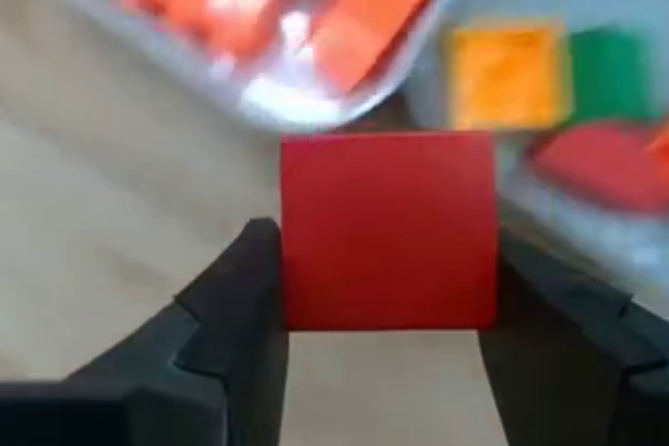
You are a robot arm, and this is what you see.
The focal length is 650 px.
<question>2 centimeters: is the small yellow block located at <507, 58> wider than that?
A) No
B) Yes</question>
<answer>B) Yes</answer>
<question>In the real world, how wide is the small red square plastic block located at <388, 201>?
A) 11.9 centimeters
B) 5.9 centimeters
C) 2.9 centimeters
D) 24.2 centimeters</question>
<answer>C) 2.9 centimeters</answer>
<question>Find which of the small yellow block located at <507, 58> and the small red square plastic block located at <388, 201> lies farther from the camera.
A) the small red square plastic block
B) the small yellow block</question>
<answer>B) the small yellow block</answer>
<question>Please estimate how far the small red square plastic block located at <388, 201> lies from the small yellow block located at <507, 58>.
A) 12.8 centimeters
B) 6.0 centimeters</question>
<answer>A) 12.8 centimeters</answer>
